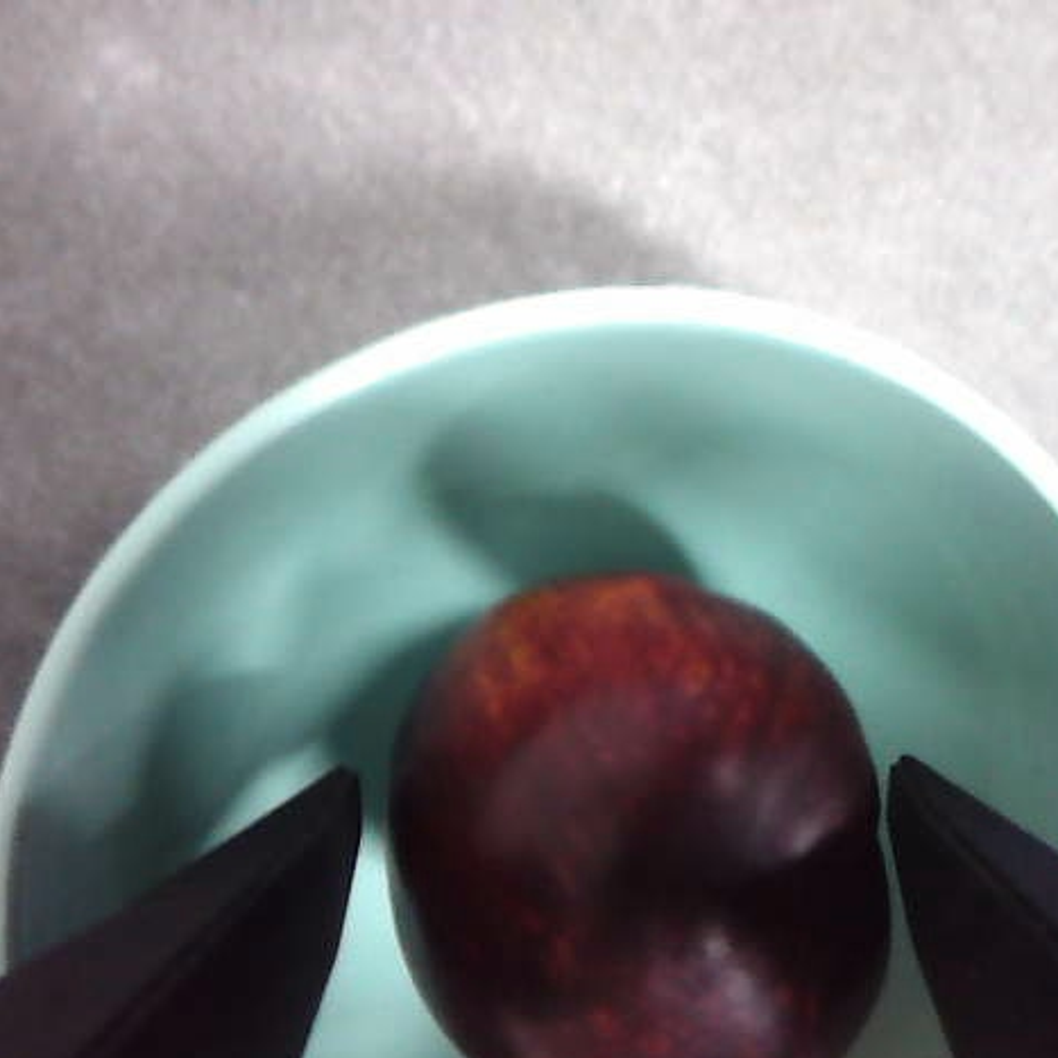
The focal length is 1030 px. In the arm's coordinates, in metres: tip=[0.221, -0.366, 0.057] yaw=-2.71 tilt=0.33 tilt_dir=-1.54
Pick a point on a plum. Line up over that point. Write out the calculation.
Plum: pixel (642, 832)
Spot straight below the gripper: (636, 791)
Gap right in the picture ≈ -0.003 m
Gap up in the picture ≈ 0.003 m
Picture right, in the arm's axes = (cos(yaw), sin(yaw)) = (cos(-2.71), sin(-2.71)) = (-0.908, -0.418)
Picture up, in the arm's axes = (-sin(yaw), cos(yaw)) = (0.418, -0.908)
Move = gap right · picture right + gap up · picture up = -0.003 · (-0.908, -0.418) + 0.003 · (0.418, -0.908) = (0.004, -0.001) m
Goal = tip + move = (0.221, -0.366) + (0.004, -0.001) = (0.225, -0.367) m
Distance to move = √(0.004² + (-0.001)²) = 0.004 m
Lined up already (within 0.02 m)? 0.004 < 0.02, so yes
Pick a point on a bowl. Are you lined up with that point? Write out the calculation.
Bowl: pixel (227, 590)
Spot straight below the gripper: (636, 791)
Gap right in the picture ≈ -0.046 m
Gap up in the picture ≈ 0.025 m
Picture right, in the arm's axes = (cos(yaw), sin(yaw)) = (cos(-2.71), sin(-2.71)) = (-0.908, -0.418)
Picture up, in the arm's axes = (-sin(yaw), cos(yaw)) = (0.418, -0.908)
Move = gap right · picture right + gap up · picture up = -0.046 · (-0.908, -0.418) + 0.025 · (0.418, -0.908) = (0.052, -0.003) m
Goal = tip + move = (0.221, -0.366) + (0.052, -0.003) = (0.273, -0.369) m
Distance to move = √(0.052² + (-0.003)²) = 0.052 m
Lined up (within 0.02 m)? 0.052 ≥ 0.02, so no
